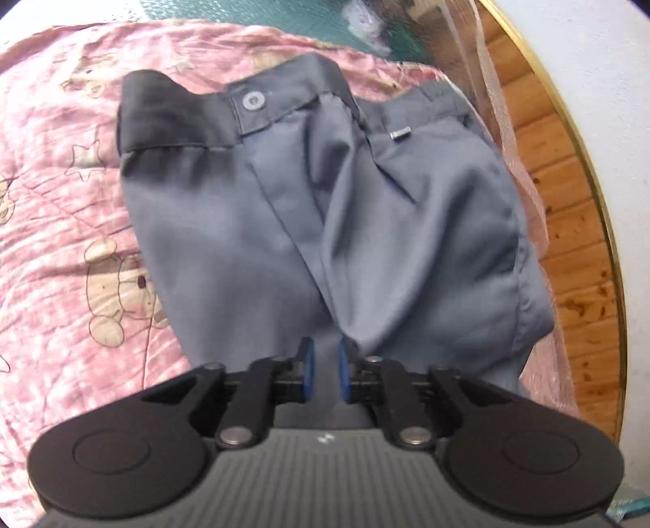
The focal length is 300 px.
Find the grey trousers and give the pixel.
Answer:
[325, 228]

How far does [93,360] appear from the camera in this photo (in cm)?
11.1

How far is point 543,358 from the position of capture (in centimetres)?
53.2

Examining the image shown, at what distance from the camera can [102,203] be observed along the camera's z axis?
0.13m

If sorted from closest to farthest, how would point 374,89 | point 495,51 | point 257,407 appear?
point 257,407 → point 374,89 → point 495,51

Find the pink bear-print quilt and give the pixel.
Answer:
(61, 228)

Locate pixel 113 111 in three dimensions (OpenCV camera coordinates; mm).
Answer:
(-135, -104, 133)

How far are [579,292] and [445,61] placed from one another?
0.54m

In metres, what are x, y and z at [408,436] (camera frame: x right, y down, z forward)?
(0.018, 0.035, 0.058)

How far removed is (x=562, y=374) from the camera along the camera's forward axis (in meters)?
0.54

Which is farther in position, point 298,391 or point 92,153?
point 92,153

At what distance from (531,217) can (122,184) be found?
596 mm

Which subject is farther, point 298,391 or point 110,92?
point 110,92

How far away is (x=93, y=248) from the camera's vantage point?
0.401 ft

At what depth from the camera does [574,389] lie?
531 millimetres

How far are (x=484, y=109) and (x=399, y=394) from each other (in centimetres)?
52.5

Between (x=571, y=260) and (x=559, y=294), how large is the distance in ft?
0.28

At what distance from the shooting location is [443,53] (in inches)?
16.49

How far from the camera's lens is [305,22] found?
1.000 ft
